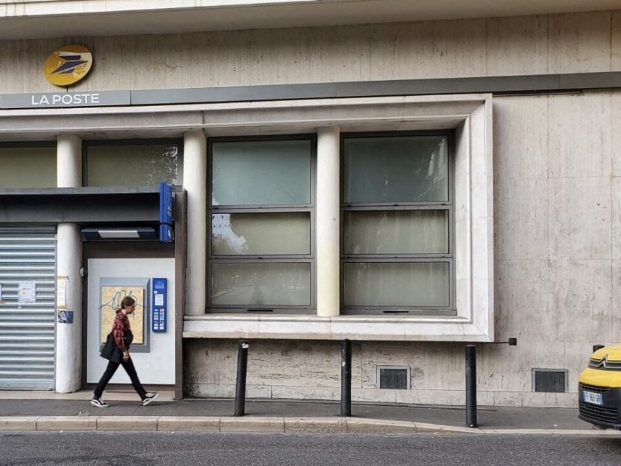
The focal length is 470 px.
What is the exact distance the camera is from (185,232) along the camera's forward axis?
7820 millimetres

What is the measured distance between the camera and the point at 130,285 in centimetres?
800

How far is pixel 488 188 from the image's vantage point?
7.22m

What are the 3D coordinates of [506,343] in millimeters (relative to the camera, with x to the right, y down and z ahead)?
(3067, 1733, 7285)

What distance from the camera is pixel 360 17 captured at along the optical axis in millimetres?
7480

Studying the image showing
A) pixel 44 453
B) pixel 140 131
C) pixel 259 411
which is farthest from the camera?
pixel 140 131

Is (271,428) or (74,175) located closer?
(271,428)

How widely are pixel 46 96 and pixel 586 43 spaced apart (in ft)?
29.0

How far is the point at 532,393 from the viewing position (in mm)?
7234

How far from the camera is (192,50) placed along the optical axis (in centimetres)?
784

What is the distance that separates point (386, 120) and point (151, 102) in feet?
12.8

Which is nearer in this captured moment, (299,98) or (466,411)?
(466,411)

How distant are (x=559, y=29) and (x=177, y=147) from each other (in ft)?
21.6

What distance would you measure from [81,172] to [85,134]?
68cm

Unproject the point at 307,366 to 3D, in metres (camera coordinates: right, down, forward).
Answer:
(-0.05, 2.14, 7.52)

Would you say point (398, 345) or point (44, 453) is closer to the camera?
point (44, 453)

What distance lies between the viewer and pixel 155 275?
8000mm

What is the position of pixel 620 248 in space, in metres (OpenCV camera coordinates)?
(4.78, 0.23, 7.20)

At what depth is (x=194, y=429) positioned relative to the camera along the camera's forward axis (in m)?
6.18

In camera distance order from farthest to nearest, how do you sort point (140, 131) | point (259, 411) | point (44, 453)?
1. point (140, 131)
2. point (259, 411)
3. point (44, 453)

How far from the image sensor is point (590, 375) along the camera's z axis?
528 cm

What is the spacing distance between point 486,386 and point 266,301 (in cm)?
381

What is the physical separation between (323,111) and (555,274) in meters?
4.47
